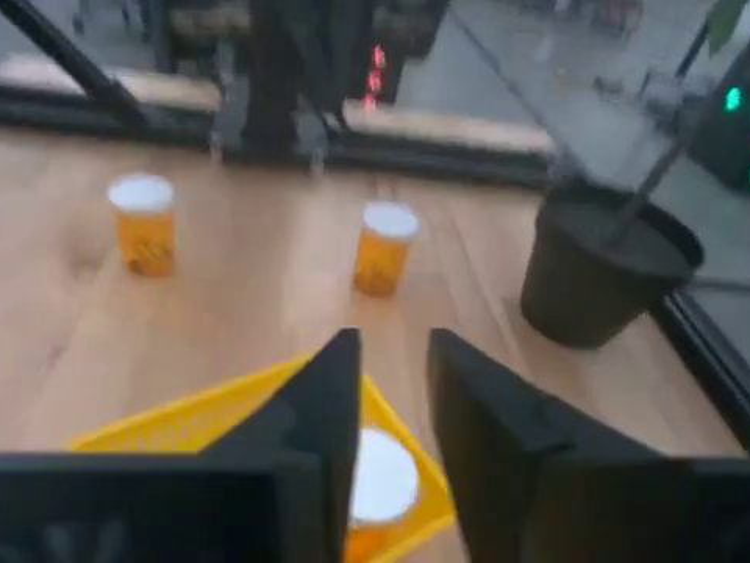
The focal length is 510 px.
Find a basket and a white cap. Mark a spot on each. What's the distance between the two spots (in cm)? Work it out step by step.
Basket: at (185, 424), depth: about 25.9 cm
White cap: at (386, 476), depth: about 23.2 cm
Offset across the image: about 10.2 cm
Depth offset = 25.9 - 23.2 = 2.7 cm
Straight-line distance = sqrt(offset across the image^2 + depth offset^2) = sqrt(10.2^2 + 2.7^2) = 10.6 cm
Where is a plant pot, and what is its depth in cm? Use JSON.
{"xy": [594, 282], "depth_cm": 35.9}
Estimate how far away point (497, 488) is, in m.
0.07
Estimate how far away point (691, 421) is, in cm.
37.8
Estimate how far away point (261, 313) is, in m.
0.39
